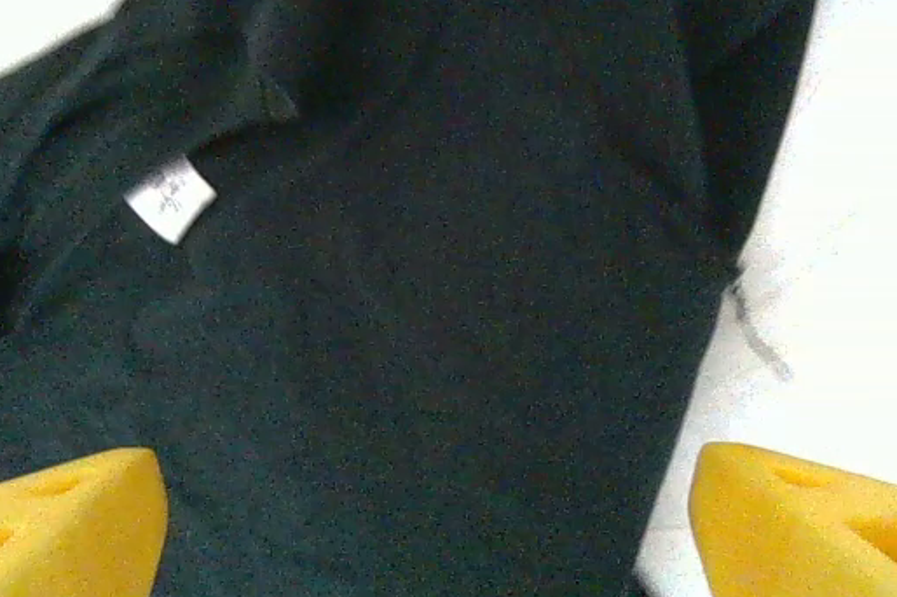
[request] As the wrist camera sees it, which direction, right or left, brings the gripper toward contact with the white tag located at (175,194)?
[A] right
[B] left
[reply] B
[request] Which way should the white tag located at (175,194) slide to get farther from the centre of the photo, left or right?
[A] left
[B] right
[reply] A
